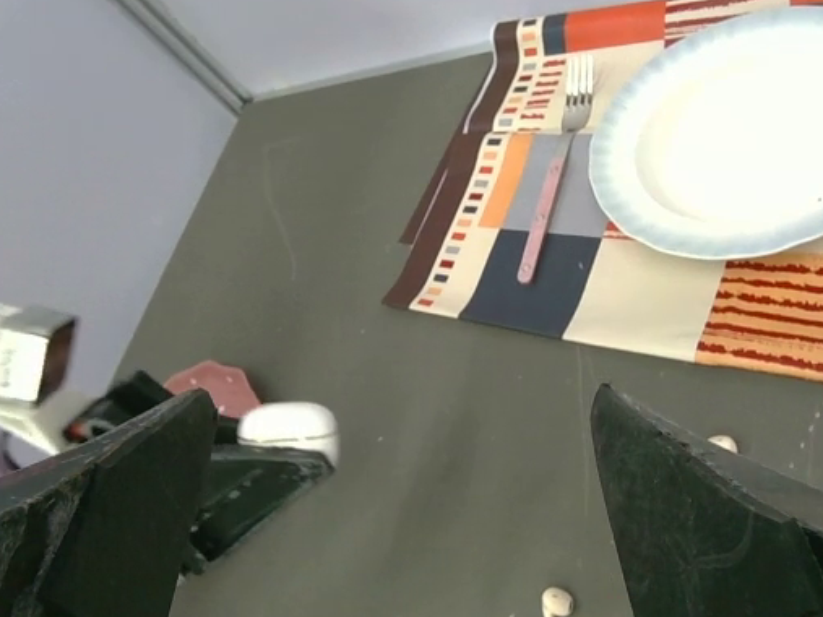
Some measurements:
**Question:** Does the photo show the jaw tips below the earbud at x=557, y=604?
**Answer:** No

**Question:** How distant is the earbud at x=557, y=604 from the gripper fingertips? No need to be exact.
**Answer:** Around 28 centimeters

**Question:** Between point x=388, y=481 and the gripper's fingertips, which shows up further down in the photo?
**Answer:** Point x=388, y=481

